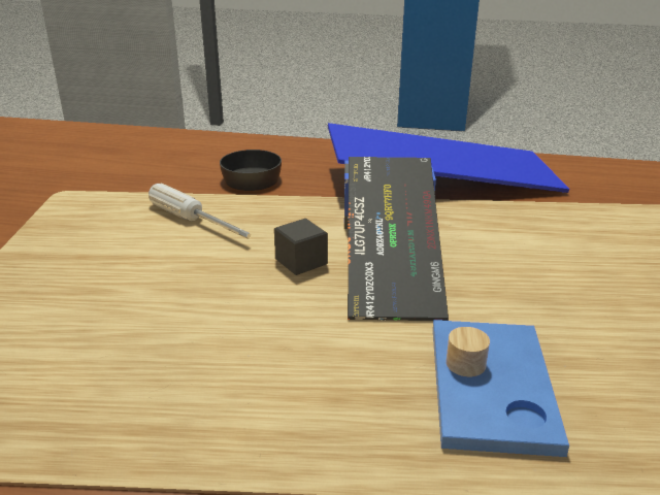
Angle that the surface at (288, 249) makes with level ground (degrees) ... 90
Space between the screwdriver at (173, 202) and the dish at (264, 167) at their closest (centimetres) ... 6.0
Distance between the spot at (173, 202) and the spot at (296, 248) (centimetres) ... 15.6
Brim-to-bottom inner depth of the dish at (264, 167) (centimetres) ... 1.9
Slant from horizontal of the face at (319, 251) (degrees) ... 90
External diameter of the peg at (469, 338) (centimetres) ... 2.6
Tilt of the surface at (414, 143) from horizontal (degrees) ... 10
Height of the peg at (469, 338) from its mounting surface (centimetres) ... 2.0
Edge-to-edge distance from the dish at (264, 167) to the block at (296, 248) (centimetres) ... 13.2
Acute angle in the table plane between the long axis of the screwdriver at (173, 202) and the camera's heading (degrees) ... 49
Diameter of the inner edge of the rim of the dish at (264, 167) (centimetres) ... 6.2
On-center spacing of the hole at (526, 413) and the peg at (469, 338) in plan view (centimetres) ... 5.3
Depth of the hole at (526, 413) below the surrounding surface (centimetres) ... 0.6
